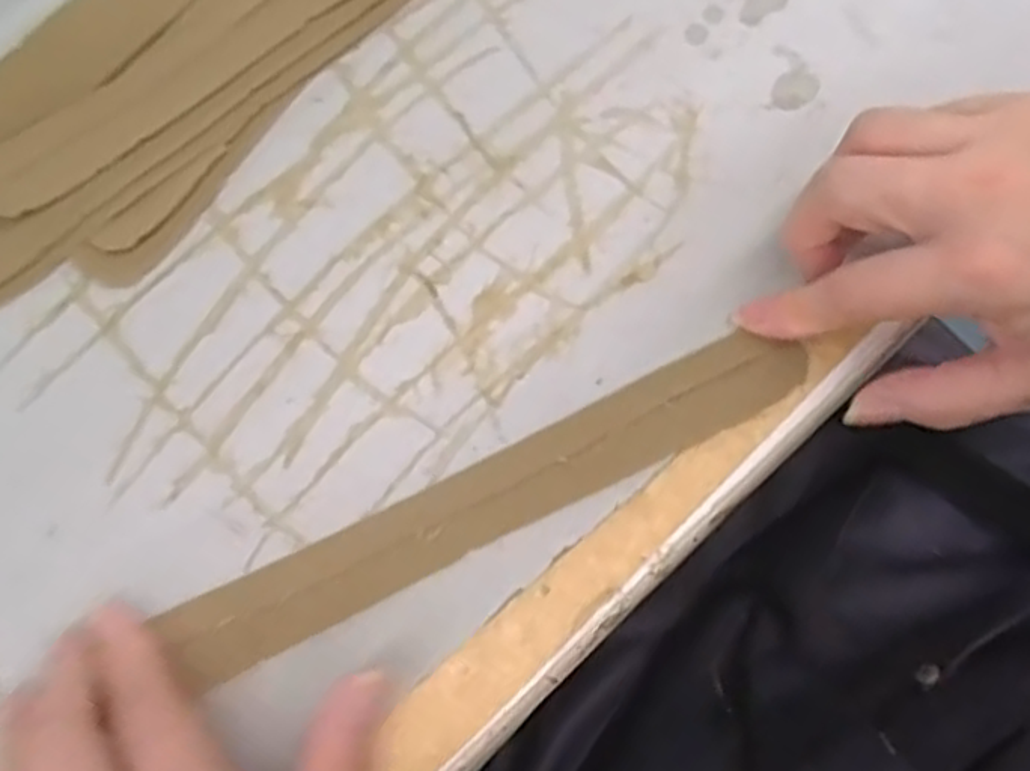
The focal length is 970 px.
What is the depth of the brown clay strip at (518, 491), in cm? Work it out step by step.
Endpoints: (171, 659), (800, 344)
Real size ≈ 23.0 cm
Apparent size = sqrt((800 - 171)^2 + (659 - 344)^2) = 703 px
Depth = focal length * real size / apparent size = 970 * 23.0 / 703 = 31.7 cm
